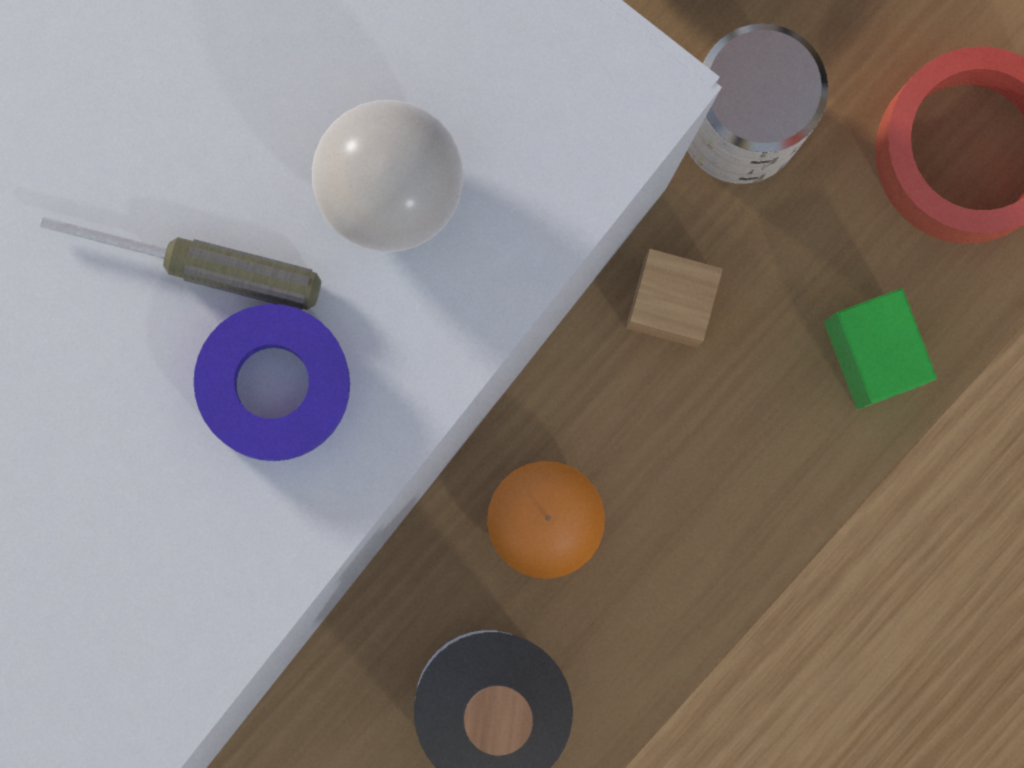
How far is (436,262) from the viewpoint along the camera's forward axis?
4.333 feet

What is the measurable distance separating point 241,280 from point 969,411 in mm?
1320

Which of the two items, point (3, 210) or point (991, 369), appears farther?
point (991, 369)

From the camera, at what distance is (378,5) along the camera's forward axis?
1328mm

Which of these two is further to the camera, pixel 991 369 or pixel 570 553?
pixel 991 369

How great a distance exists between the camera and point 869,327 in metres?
1.591

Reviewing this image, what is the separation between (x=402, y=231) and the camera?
1270 millimetres

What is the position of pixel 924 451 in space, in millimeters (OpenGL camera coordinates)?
(343, -56, -2518)

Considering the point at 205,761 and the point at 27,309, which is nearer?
the point at 27,309

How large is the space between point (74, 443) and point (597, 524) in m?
0.369

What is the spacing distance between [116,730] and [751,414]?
0.473m

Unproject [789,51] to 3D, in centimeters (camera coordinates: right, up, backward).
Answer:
(14.1, 16.9, -153.4)

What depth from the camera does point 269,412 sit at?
131.4cm

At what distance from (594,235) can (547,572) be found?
1.031 ft

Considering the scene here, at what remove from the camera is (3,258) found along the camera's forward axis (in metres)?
1.316

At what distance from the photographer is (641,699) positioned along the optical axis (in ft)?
5.344

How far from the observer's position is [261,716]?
1623 mm
